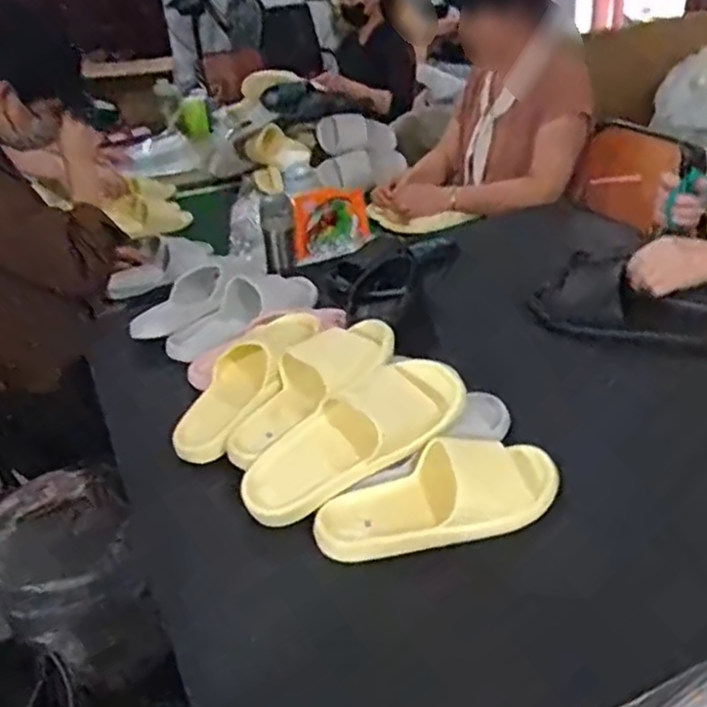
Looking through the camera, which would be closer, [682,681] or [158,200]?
[682,681]

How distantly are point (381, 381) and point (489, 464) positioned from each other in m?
0.146

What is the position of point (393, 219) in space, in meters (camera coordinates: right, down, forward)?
(0.107, -0.362, 1.976)

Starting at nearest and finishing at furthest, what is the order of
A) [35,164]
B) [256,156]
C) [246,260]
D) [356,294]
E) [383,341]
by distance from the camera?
1. [383,341]
2. [356,294]
3. [246,260]
4. [35,164]
5. [256,156]

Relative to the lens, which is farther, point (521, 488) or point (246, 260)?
point (246, 260)

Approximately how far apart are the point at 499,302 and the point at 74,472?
695 mm

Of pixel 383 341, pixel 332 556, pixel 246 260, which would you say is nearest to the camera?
pixel 332 556

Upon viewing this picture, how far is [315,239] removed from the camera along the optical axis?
1506mm

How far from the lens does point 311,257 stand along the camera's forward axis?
5.005 feet

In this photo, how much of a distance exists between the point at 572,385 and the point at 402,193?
1023 millimetres

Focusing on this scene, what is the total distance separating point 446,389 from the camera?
0.793 m

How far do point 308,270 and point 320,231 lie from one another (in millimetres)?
159

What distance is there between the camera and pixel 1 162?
44.35 inches

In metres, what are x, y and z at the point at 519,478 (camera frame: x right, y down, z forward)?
(0.166, 0.124, 0.733)

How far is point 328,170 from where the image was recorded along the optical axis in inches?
86.83

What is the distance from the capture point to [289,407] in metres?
0.862

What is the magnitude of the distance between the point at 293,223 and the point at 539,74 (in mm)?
835

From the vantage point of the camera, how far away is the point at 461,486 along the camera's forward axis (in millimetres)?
713

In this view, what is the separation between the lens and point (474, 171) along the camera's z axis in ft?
6.722

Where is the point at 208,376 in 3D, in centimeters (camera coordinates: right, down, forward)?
(-19.4, 3.1, 98.2)

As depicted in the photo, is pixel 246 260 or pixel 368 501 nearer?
pixel 368 501

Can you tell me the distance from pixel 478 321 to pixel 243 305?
40.1 centimetres

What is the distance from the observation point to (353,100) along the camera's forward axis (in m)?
2.776
